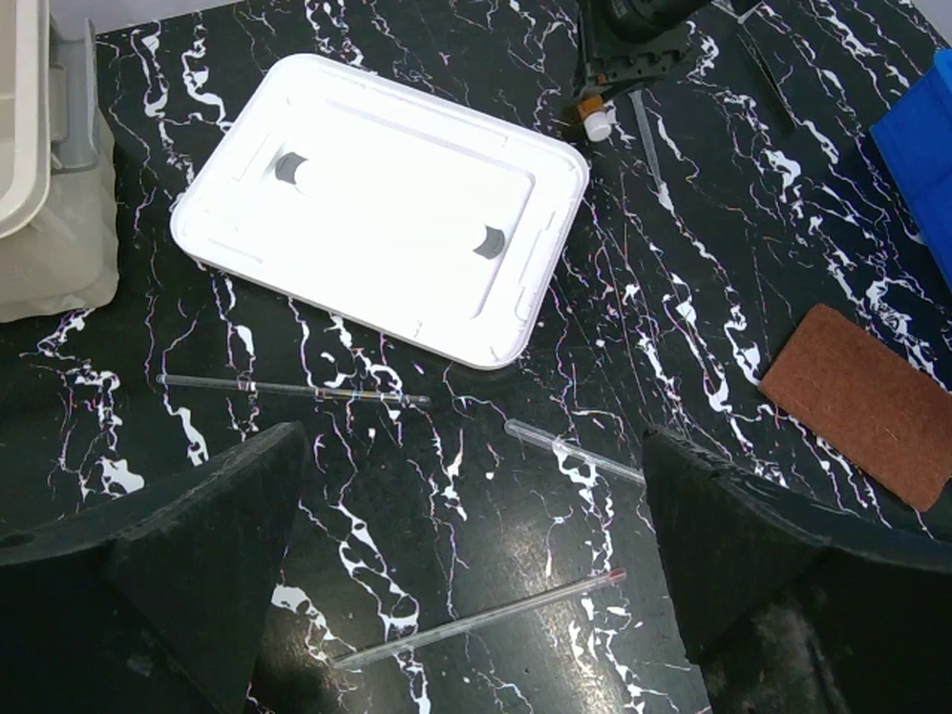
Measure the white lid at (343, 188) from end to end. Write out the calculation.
Real size: about 29.2 cm
Edges: (221, 142), (554, 268)
Size in pixels = sqrt((554 - 221)^2 + (268 - 142)^2) = 356 px
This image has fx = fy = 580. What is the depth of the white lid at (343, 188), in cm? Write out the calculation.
Depth = focal length * real size / size in pixels = 580 * 29.2 / 356 = 47.6 cm
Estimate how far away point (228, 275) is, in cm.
45.4
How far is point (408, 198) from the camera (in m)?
0.484
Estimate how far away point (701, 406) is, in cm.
44.6
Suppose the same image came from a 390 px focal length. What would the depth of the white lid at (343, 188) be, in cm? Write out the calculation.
Depth = focal length * real size / size in pixels = 390 * 29.2 / 356 = 32.0 cm
